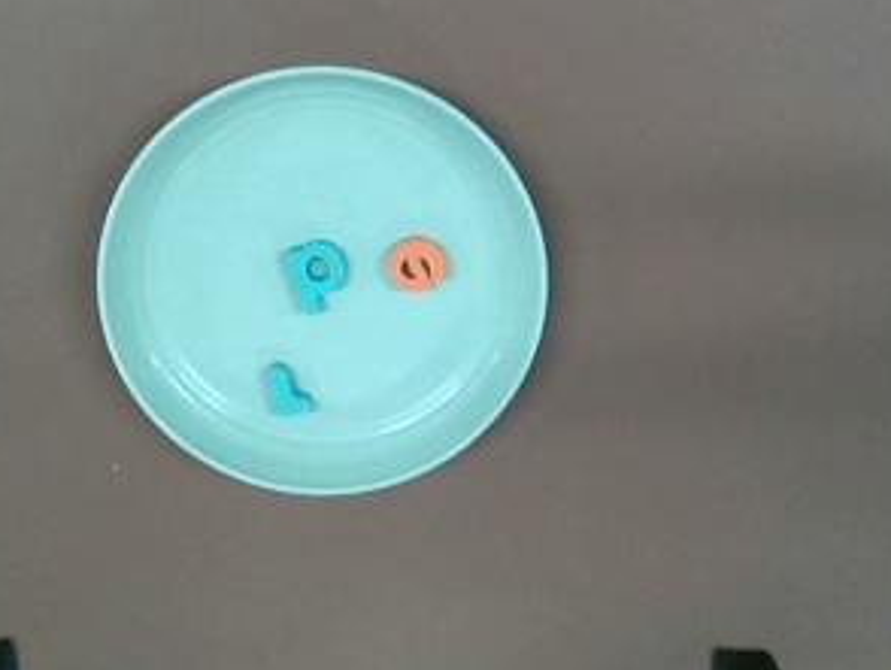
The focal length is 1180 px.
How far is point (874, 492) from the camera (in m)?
0.59
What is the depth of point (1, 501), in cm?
56.8
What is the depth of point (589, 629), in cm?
60.1
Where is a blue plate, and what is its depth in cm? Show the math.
Location: (319, 265)
Edges: (98, 280), (547, 280)
Span in the image = 547 - 98 = 449 px
Actual span: about 19.8 cm
Distance = focal length * actual span / span in the image = 1180 * 19.8 / 449 = 52.0 cm
